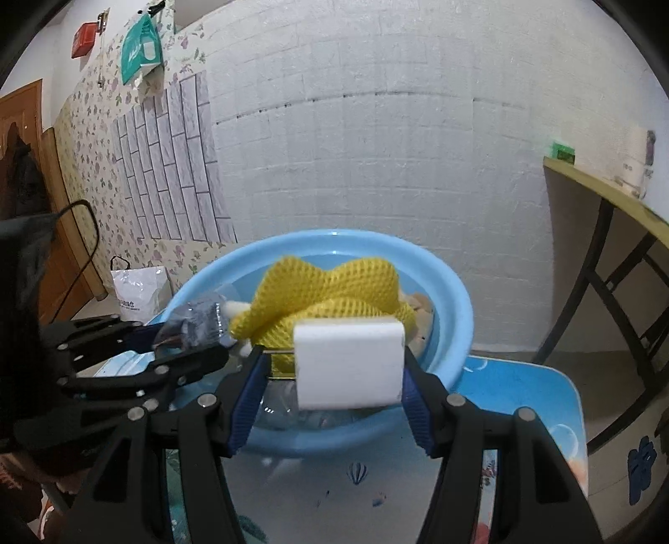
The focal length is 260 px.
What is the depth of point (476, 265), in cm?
62.5
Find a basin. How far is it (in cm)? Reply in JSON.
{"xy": [460, 301], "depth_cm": 17.3}
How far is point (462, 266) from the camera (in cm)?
64.0
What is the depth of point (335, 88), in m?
0.475
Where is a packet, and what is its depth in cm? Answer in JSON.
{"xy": [197, 322], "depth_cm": 15.1}
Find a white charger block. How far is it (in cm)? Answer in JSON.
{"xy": [349, 362], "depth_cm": 10.1}
